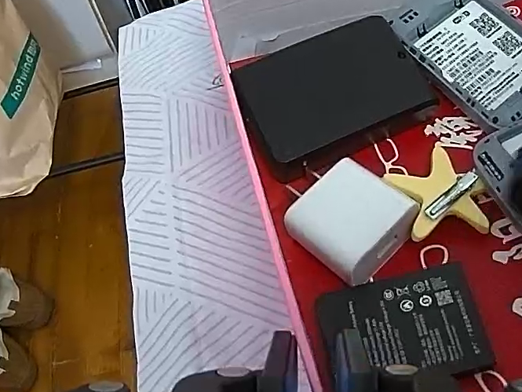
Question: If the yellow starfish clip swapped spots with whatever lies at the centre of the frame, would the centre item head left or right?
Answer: right

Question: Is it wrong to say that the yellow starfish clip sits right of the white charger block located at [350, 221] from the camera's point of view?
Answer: no

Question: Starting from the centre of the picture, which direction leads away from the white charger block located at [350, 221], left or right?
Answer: left

